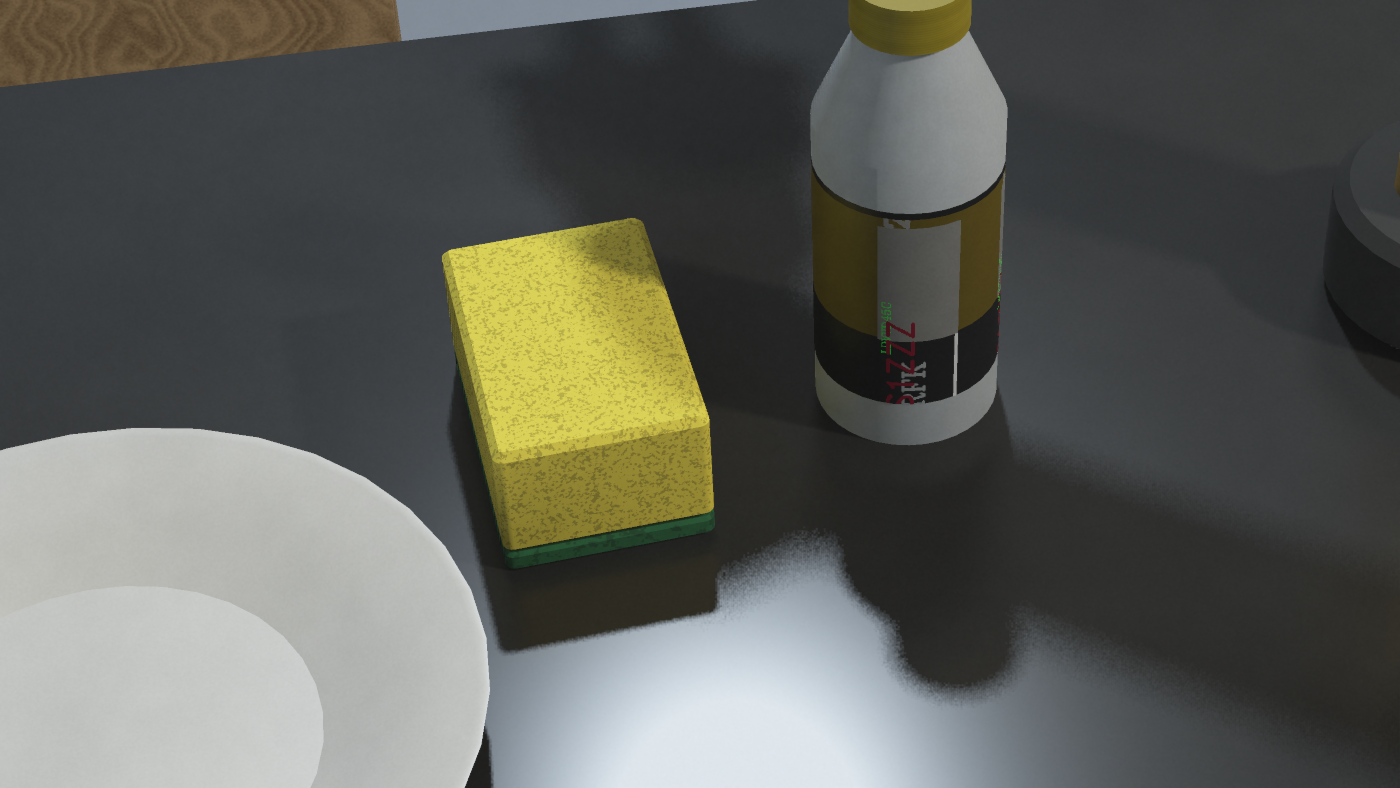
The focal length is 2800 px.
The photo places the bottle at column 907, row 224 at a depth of 0.698 metres.
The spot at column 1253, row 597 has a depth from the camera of 0.704 metres.
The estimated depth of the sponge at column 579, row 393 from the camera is 0.710 metres.
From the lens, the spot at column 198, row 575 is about 0.717 metres away.
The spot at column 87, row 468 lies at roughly 0.732 metres from the camera.
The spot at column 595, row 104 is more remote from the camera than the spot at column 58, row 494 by 0.139 metres.
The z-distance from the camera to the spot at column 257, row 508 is 0.723 metres.
